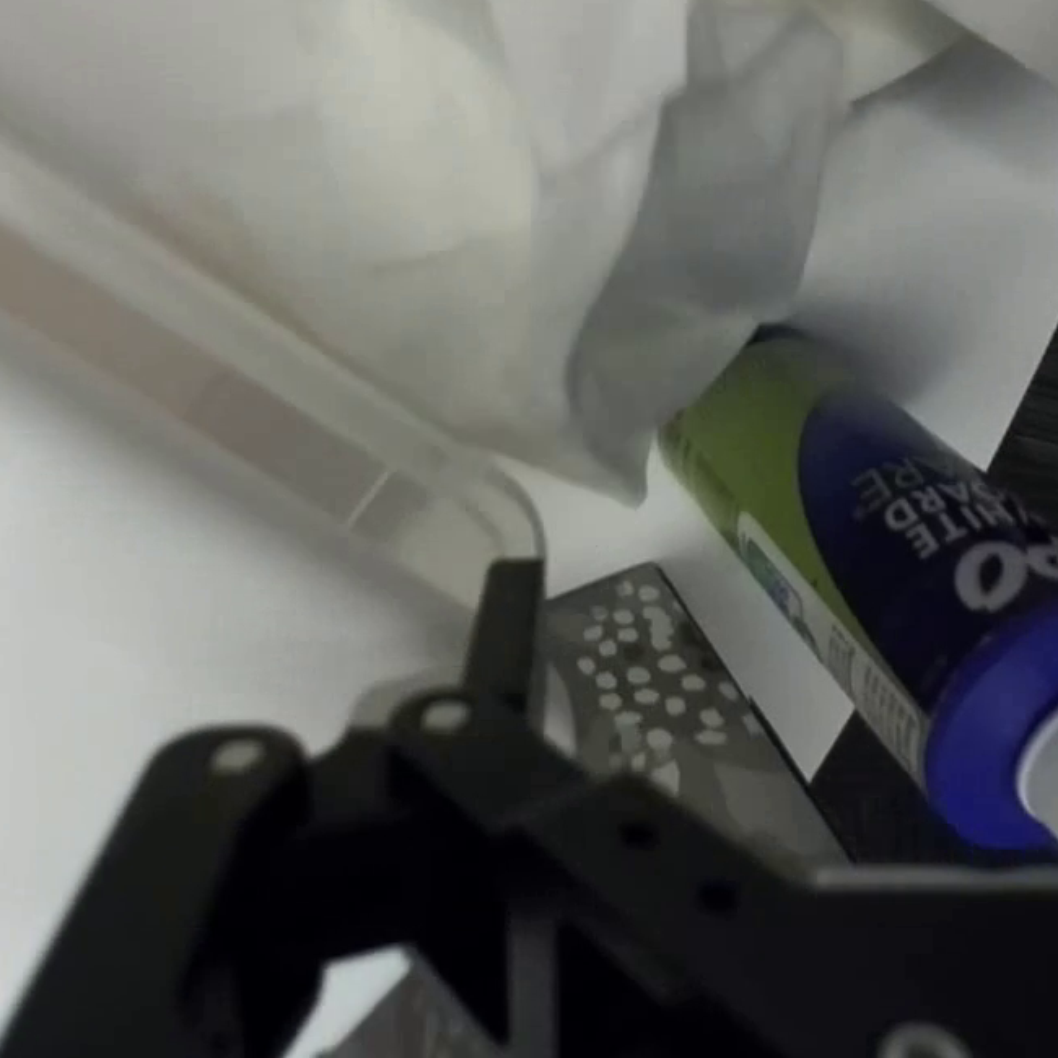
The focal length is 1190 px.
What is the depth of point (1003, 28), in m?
0.23
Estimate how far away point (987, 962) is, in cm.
8.7
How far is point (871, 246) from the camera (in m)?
0.31
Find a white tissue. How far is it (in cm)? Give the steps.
Position in the image: (482, 271)
Edge pixels: (318, 2), (761, 320)
Apparent size = √((761 − 318)² + (320 − 2)²) = 545 px
True size ≈ 11.6 cm
Distance from the camera = focal length × true size ÷ apparent size = 1190 × 11.6 ÷ 545 = 25.3 cm
